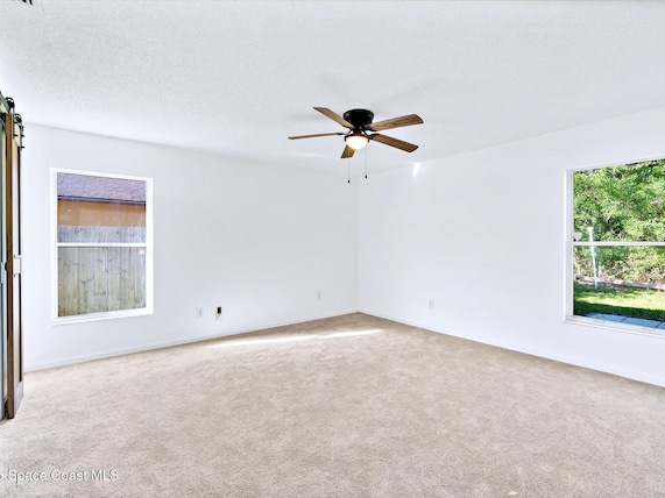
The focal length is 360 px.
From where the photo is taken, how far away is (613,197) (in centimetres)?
351

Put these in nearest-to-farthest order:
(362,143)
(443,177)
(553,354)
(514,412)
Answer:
(514,412) < (362,143) < (553,354) < (443,177)

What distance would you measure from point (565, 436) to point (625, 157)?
8.58 feet

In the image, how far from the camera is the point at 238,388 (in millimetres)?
3052

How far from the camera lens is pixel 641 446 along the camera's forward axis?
7.11ft

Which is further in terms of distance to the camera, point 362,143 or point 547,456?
point 362,143

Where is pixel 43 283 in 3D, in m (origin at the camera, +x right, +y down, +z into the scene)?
(-2.92, 0.35, 3.61)

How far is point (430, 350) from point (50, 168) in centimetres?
447

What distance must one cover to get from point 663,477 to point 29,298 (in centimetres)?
507

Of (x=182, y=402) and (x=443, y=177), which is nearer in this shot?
(x=182, y=402)

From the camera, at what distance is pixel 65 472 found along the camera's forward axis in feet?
6.40

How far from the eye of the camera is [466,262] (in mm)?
4642

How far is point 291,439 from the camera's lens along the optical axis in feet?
7.41

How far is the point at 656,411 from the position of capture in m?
2.61

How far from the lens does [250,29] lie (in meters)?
1.98

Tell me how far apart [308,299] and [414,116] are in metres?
3.67

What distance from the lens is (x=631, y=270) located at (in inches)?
134

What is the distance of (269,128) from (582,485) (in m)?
3.59

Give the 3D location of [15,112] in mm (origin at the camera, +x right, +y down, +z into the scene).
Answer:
(-2804, -1210, 3167)

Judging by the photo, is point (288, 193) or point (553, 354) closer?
point (553, 354)

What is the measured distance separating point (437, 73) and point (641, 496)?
104 inches

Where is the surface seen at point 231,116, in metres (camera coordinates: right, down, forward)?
(-0.94, -1.22, 3.30)

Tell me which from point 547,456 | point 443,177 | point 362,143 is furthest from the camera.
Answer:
point 443,177
